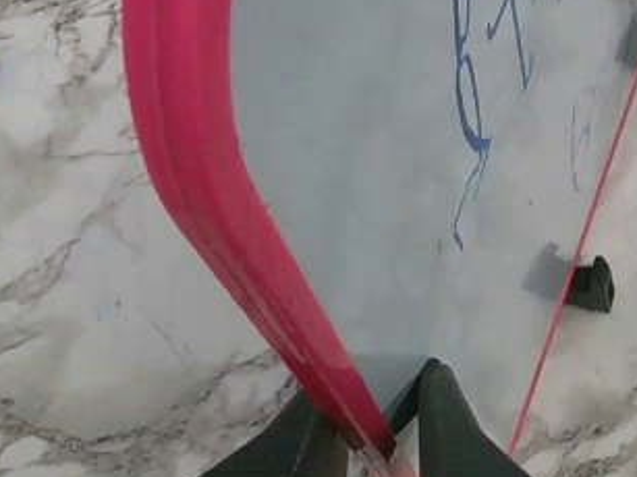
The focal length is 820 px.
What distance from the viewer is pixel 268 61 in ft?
0.258

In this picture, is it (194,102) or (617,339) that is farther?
(617,339)

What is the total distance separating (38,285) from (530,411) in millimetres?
208

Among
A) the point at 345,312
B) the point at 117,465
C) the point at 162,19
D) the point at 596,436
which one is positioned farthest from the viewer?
the point at 596,436

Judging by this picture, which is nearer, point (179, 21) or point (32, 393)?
point (179, 21)

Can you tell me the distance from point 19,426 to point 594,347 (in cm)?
23.9

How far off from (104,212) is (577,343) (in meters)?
0.211

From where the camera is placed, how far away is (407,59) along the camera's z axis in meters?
0.110

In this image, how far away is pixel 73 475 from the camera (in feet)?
1.025

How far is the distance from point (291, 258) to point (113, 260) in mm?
266

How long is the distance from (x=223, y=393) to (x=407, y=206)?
220 mm

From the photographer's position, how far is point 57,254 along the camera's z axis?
0.342 m

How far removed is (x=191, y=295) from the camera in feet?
1.122

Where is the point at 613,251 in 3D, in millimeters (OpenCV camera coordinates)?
(139, 6, 370)

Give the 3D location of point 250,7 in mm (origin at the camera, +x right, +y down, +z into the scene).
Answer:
(-6, -20, 74)

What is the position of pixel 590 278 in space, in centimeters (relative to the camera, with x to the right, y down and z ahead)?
(11.6, 1.7, 33.7)

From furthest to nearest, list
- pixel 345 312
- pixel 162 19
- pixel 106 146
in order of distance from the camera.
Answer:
pixel 106 146, pixel 345 312, pixel 162 19

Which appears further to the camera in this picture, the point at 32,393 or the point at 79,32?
the point at 79,32

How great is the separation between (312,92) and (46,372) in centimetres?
26.8

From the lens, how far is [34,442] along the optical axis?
0.315m

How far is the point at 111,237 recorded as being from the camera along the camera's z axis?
1.140ft

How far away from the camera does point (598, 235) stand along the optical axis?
14.70 inches

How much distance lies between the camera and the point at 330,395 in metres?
0.111
